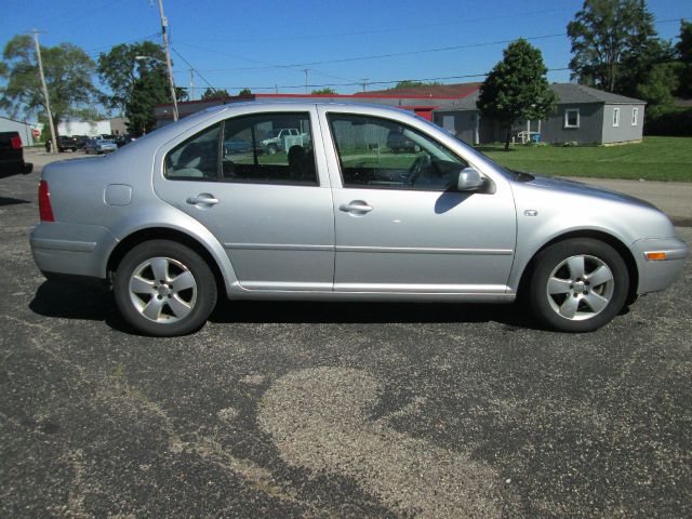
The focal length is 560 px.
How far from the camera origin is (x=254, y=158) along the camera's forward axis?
165 inches

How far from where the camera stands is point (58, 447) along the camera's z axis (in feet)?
9.09

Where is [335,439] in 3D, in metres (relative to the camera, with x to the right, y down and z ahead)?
(-0.05, 0.92, 2.87)

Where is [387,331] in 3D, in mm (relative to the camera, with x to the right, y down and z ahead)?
(319, 551, 4324)

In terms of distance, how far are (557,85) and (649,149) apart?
13.5 meters

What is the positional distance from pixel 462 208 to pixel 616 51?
7375cm

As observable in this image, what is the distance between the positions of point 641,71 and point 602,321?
6517cm

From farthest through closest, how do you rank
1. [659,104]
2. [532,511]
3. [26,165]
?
[659,104] > [26,165] > [532,511]

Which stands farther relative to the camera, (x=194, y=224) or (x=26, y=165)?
(x=26, y=165)

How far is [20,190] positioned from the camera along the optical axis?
49.1 ft

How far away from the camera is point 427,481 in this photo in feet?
8.31

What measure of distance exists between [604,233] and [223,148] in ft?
9.32

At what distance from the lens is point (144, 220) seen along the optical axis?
3.98 meters

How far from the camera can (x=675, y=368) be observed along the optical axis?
12.0 ft

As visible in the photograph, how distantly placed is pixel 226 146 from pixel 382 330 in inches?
71.2

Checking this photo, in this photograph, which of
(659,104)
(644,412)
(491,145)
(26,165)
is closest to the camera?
(644,412)

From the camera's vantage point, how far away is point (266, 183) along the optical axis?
4.05 m

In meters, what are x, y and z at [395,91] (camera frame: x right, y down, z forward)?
(4.58, -15.66, 52.53)

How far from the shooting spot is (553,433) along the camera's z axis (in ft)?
9.55

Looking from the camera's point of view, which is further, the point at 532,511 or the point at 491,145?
the point at 491,145

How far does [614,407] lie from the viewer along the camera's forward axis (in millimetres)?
3168

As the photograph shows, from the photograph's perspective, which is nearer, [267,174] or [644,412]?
[644,412]

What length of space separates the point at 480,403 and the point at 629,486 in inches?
34.8
